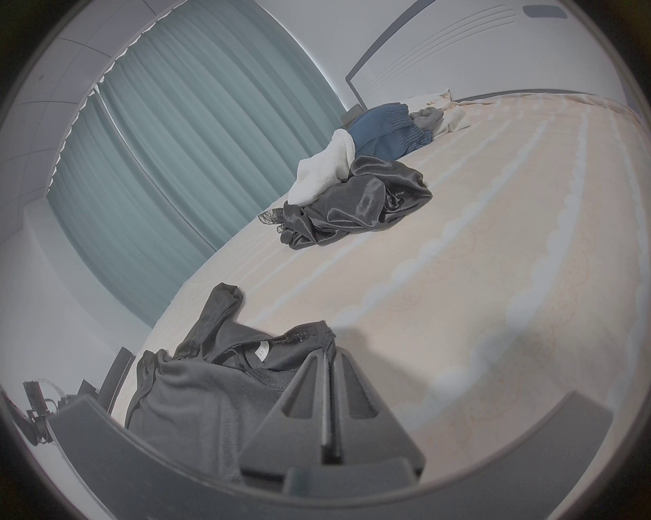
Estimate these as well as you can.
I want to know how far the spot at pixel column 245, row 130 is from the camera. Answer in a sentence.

The range from the camera to the spot at pixel column 245, row 130 is 1.139 m.

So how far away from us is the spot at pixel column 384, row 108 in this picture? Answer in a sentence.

Judging by eye, the spot at pixel column 384, row 108 is 0.281 m from the camera.

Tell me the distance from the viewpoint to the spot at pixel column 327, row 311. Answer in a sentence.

The z-distance from the camera to the spot at pixel column 327, row 311 is 0.142 m.

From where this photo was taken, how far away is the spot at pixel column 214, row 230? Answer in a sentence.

The camera is separated from the spot at pixel column 214, row 230 by 1.430 m.

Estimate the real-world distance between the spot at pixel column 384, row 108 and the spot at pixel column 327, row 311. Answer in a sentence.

A straight line from the spot at pixel column 384, row 108 to the spot at pixel column 327, row 311 would be 0.399 m long.

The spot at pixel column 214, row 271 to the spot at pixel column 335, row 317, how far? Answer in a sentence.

The distance of the spot at pixel column 214, row 271 from the spot at pixel column 335, row 317 is about 0.663 m.

